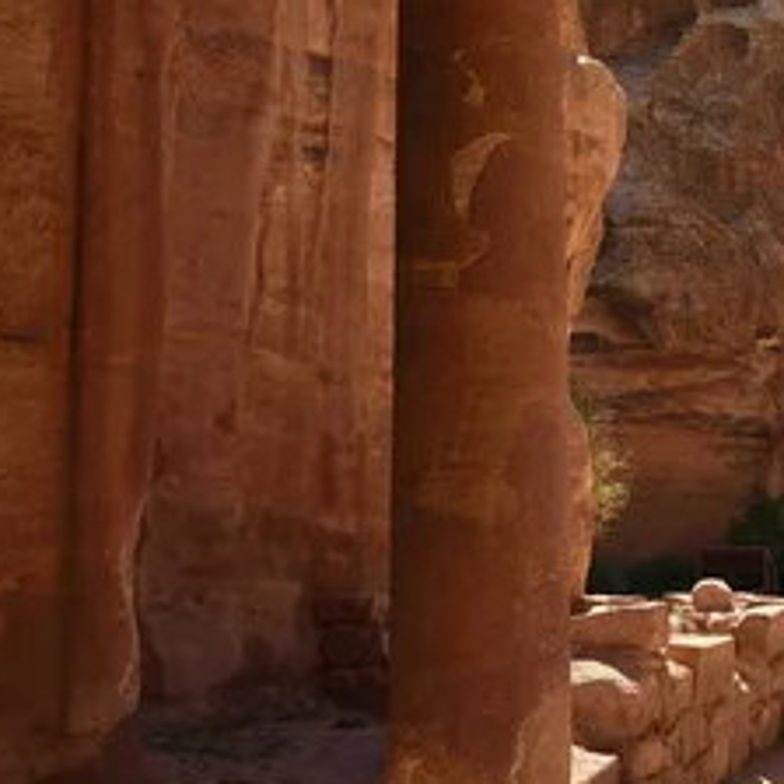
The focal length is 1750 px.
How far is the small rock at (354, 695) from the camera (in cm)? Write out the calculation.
Edges: (322, 684), (386, 696)
Real span ≈ 38.7 cm
Apparent span = √((386 - 322)² + (696 - 684)²) = 65 px
Depth = focal length · real span / apparent span = 1750 · 38.7 / 65 = 1041.9 cm
